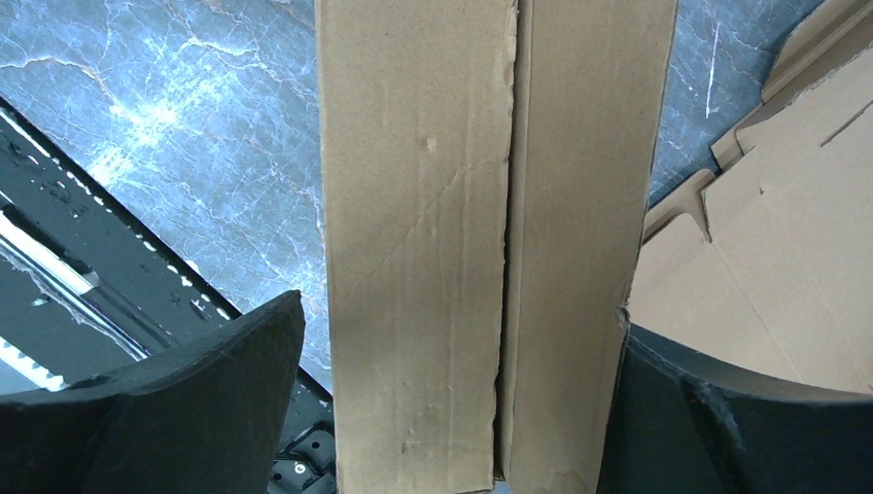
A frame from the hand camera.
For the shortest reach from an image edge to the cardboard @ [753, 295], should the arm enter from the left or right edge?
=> right
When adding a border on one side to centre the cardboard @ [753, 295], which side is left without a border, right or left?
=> left
